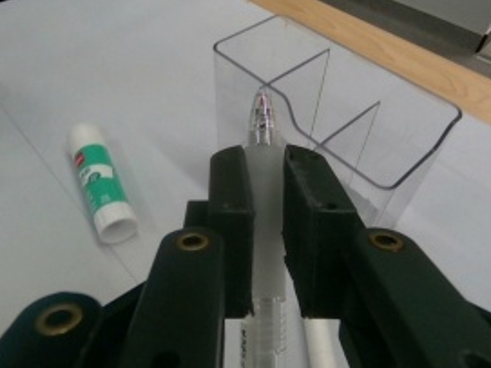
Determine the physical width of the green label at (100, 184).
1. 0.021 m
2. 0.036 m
1
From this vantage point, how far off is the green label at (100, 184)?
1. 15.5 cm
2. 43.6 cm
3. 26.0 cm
3
